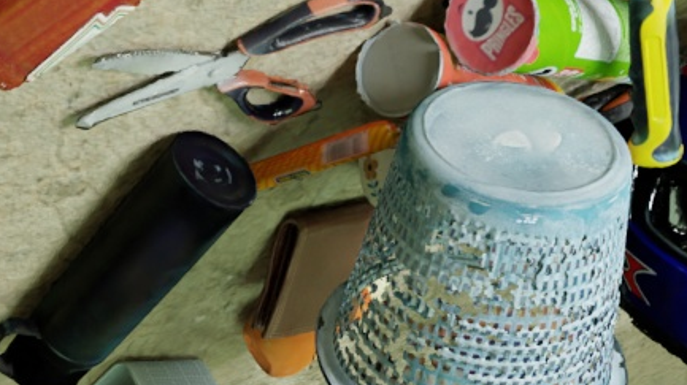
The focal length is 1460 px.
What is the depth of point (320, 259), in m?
1.21
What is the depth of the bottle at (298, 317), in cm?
131.2
